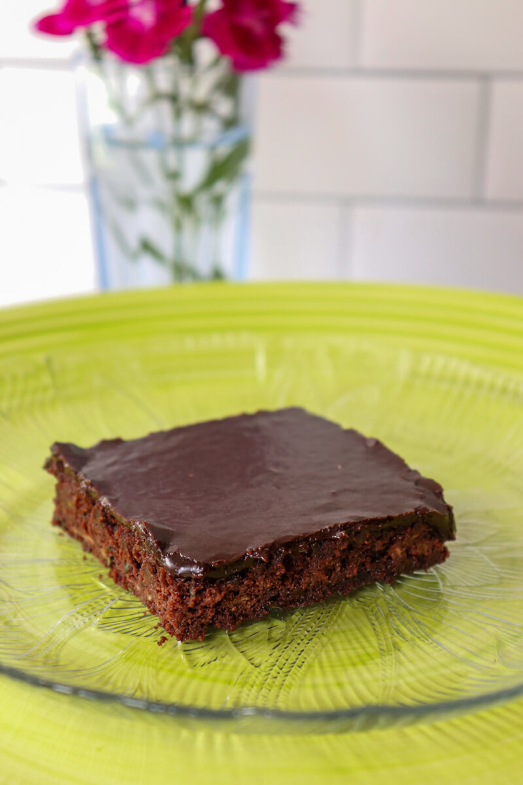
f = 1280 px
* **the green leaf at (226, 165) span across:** 1.4 cm
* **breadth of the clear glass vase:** 9.4 cm
